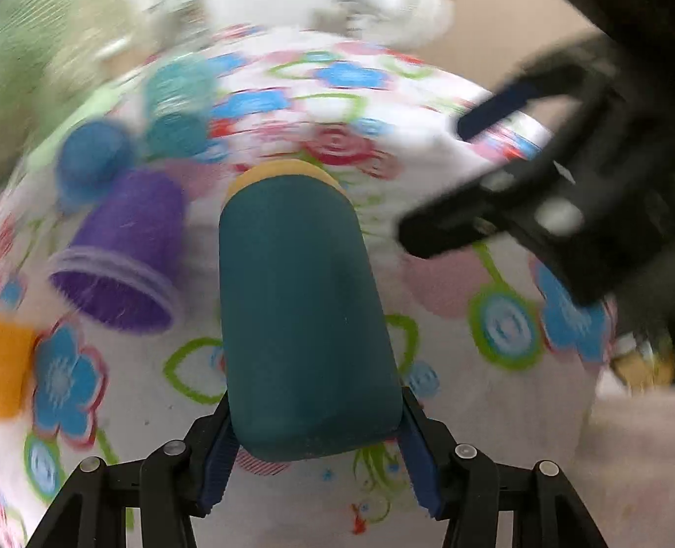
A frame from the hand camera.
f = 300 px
1. In this picture, how far from the camera is the flowered desk seen at x=487, y=402? In inches, please.
Approximately 5.4 in.
2. Need the closer of the purple cup seen at x=123, y=254 and the blue cup seen at x=94, y=161 to the camera.
The purple cup.
3. From the camera, how far is the teal cup seen at x=300, y=313? In inches, please.
Approximately 3.4 in.
